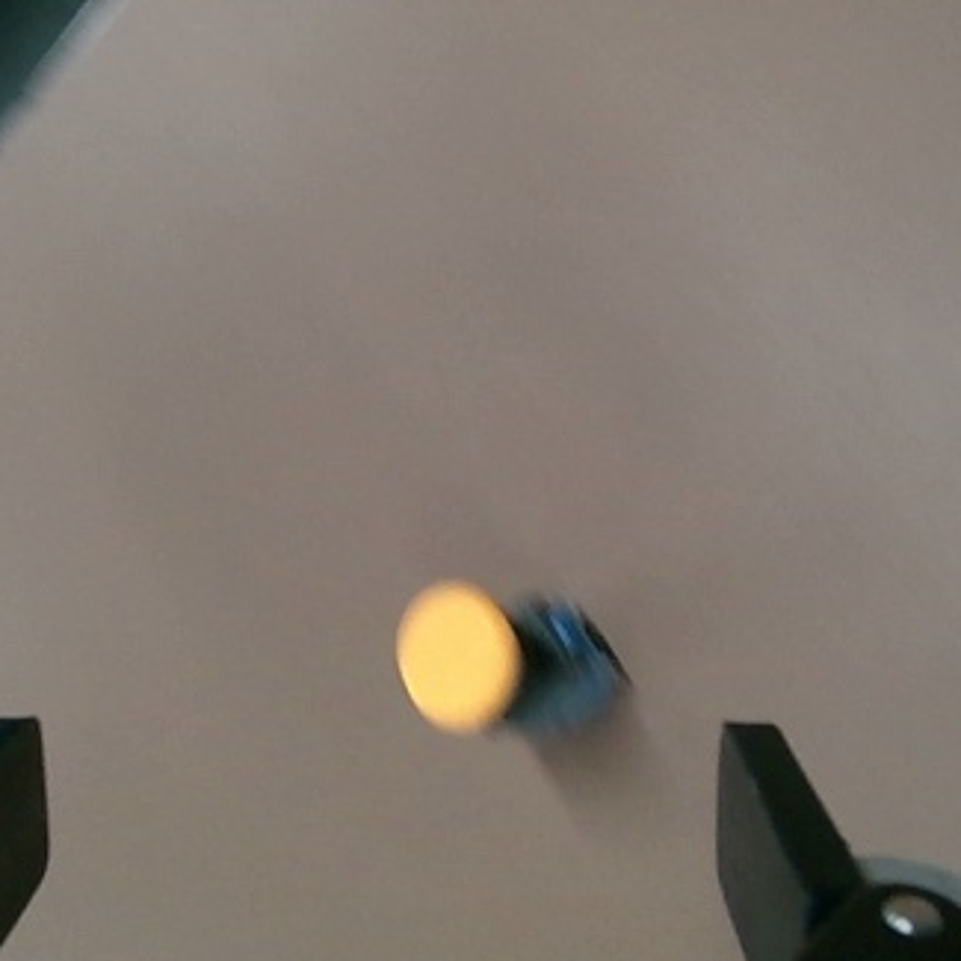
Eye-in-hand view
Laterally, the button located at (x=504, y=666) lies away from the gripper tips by 2.5 cm right.
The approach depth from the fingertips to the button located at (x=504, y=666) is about 15.8 cm.
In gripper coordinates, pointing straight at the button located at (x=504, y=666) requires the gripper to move down.
